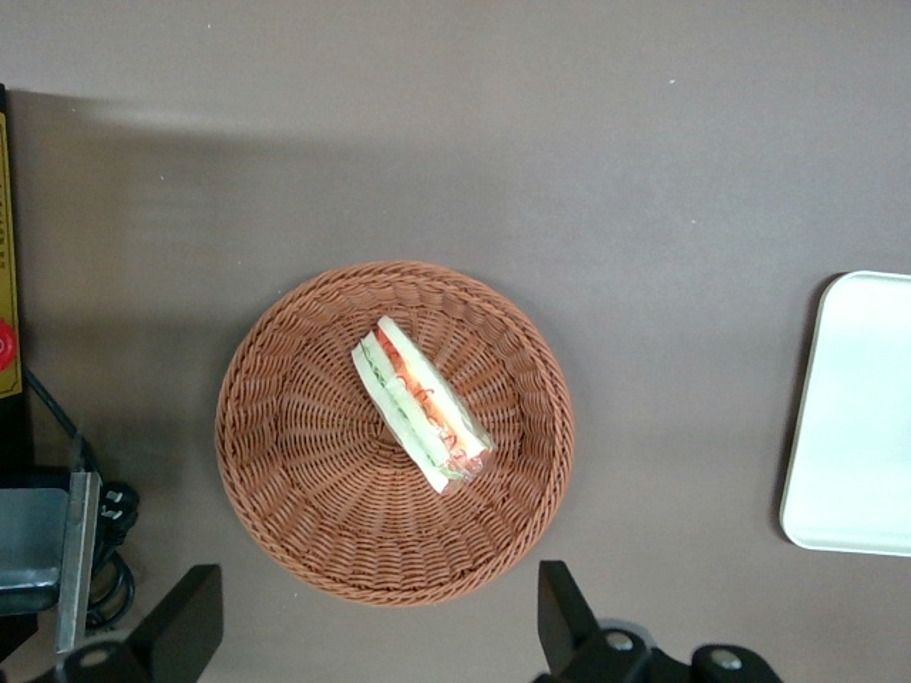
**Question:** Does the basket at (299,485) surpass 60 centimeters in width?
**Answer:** no

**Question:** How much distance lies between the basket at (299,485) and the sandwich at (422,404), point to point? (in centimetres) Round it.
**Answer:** 18 centimeters

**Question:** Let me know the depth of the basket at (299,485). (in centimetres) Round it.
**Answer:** 50 centimeters

